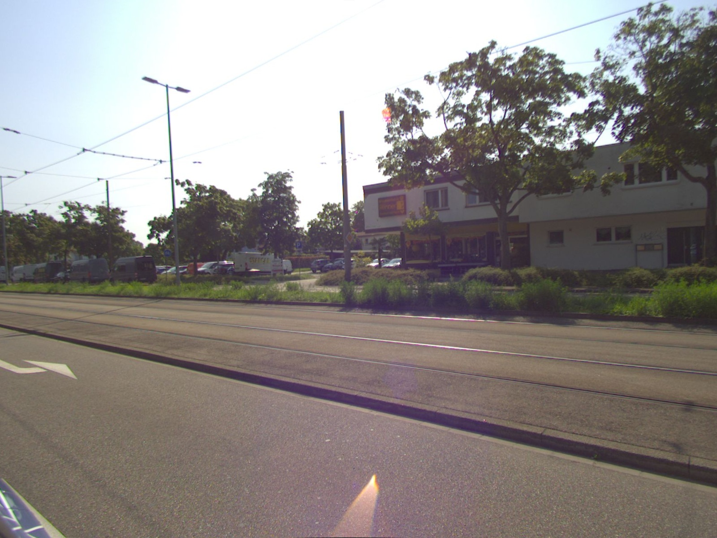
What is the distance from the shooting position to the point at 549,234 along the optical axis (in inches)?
1133

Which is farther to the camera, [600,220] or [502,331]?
[600,220]

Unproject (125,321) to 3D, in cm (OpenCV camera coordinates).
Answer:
(-694, 152, 1323)

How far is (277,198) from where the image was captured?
138 feet

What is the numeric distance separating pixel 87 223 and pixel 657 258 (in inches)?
2184

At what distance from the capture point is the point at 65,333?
11.1 meters

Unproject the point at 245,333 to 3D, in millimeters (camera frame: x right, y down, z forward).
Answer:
(-2500, 1380, 9868)

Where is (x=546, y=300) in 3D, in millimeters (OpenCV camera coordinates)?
(4304, 698, 10288)

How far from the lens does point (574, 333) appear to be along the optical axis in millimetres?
8066

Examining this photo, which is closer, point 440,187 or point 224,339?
point 224,339

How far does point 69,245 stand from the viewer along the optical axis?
163 ft

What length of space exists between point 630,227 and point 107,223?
160 ft

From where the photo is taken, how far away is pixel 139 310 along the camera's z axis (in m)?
16.6

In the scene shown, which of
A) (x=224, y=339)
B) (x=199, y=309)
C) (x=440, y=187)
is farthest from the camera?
(x=440, y=187)

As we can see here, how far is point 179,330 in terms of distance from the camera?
35.1 feet

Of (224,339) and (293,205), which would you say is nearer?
(224,339)

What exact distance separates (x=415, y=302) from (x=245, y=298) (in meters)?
7.59

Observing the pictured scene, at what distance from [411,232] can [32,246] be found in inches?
2303

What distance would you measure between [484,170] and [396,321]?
11882 mm

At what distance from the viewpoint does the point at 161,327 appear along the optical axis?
11.5 metres

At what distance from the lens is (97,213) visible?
165ft

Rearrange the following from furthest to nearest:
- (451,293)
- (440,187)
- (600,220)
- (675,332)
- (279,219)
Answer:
(279,219) > (440,187) > (600,220) > (451,293) > (675,332)

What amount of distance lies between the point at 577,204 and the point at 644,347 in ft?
69.5
